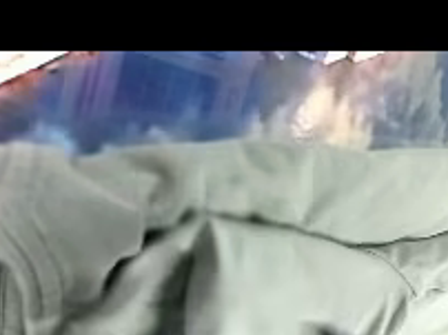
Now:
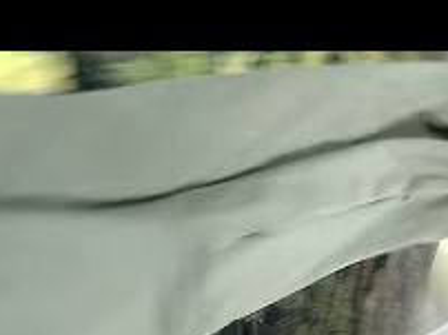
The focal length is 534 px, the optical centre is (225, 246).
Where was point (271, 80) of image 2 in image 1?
out of view
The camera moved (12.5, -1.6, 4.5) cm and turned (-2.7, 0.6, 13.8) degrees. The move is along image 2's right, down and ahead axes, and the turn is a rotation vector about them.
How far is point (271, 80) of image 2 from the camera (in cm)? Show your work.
Same point in image 1: out of view, so can't triangulate
Estimated depth ~ 30.9 cm
